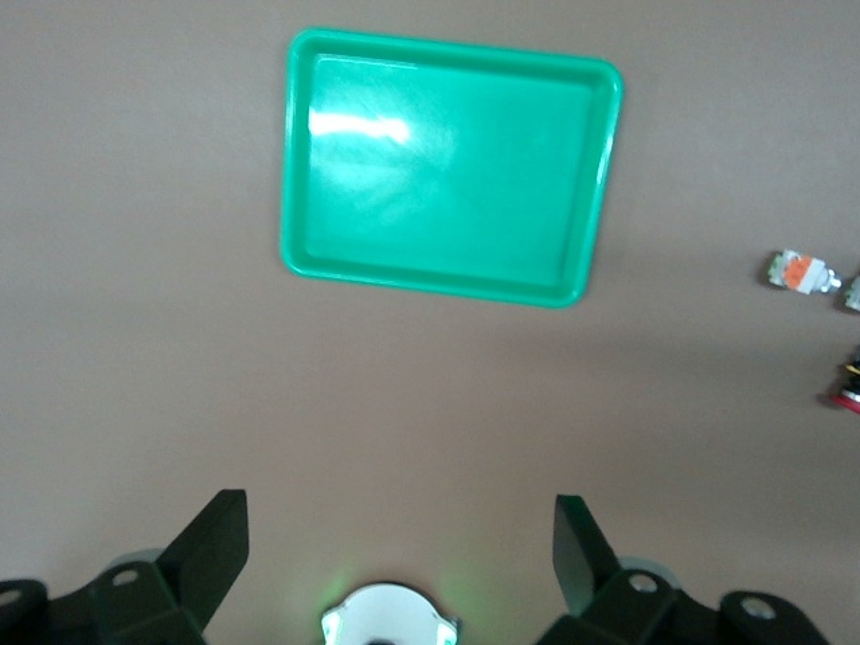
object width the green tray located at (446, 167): 13.2 inches
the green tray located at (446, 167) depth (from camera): 22.3 inches
